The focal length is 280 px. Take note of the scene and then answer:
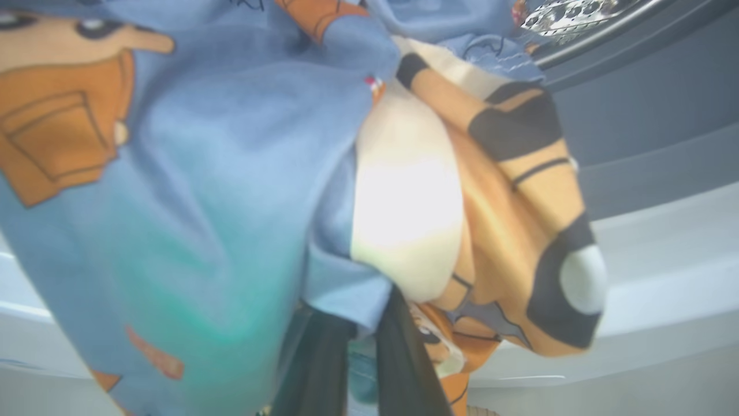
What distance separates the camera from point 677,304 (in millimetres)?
130

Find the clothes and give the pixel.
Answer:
[202,174]

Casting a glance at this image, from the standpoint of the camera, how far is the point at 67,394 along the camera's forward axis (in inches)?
11.54

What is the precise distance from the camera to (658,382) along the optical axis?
0.40m

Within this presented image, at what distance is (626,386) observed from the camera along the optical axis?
15.37 inches
